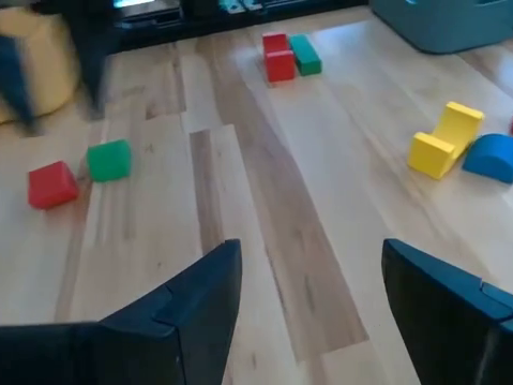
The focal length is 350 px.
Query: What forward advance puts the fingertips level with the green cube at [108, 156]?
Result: About 20cm along the axis.
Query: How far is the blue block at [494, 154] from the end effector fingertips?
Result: About 21cm straight-line.
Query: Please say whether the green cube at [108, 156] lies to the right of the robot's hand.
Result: no
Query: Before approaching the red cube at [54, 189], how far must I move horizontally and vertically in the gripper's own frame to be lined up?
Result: Shift 19cm left and 4cm down.
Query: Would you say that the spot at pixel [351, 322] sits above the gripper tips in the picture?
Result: No.
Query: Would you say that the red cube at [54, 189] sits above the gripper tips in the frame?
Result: Yes.
